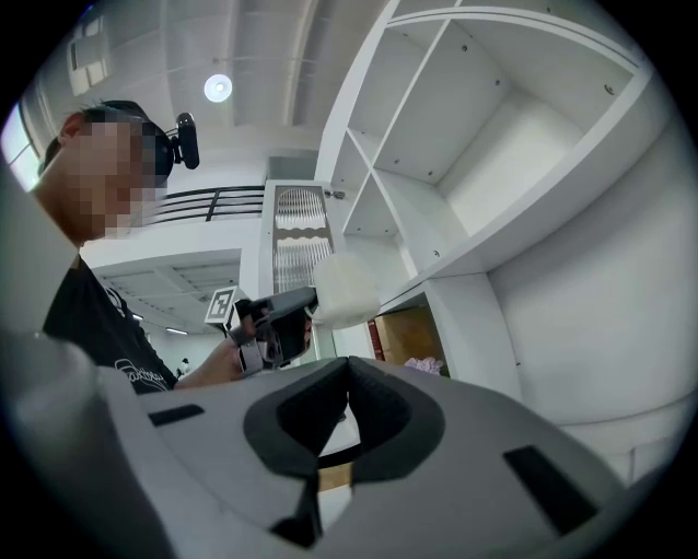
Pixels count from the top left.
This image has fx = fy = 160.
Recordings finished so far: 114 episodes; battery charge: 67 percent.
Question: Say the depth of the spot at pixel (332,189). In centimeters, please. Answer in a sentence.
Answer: The image puts the spot at pixel (332,189) at a depth of 71.2 cm.

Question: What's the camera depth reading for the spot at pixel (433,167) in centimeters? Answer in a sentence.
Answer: The camera sees the spot at pixel (433,167) at a depth of 39.3 cm.

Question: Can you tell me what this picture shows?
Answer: It shows a person wearing headgear with a camera attached, holding a gripper with a pale object near white, mostly empty shelves in a bright room.

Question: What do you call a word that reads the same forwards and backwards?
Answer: A palindrome

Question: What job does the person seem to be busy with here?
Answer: Handling a pale object with a gripper

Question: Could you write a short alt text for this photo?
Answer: A fisheye view of a person in a dark shirt using a hand-held gripper beside white shelving.

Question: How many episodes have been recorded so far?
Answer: So far, 114 episodes have been recorded.

